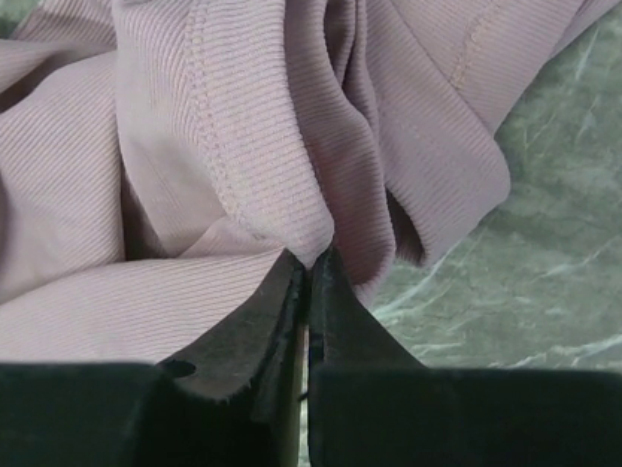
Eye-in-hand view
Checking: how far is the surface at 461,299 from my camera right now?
22.3 cm
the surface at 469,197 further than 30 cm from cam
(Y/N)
N
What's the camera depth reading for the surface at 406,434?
3.2 cm
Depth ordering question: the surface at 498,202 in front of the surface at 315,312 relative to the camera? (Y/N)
N
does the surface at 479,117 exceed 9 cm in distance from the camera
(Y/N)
Y
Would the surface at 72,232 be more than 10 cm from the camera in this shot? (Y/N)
Y
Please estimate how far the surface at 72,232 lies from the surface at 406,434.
19.0 cm
